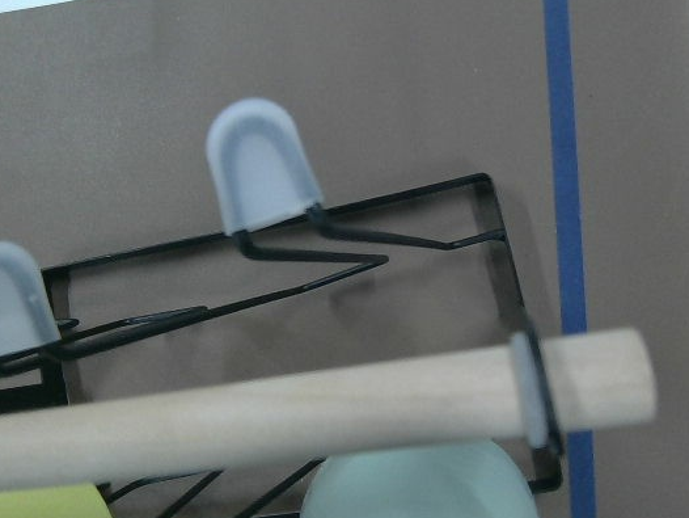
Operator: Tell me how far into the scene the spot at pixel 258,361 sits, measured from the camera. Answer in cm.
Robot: about 28.8cm
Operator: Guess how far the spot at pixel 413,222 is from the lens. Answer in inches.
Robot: about 10.8in
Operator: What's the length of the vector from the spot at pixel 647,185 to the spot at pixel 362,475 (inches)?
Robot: about 7.1in
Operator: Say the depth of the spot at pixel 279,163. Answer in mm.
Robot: about 119mm
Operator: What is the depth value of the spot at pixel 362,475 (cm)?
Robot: about 14.9cm
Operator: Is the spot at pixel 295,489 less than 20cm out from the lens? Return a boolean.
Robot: false
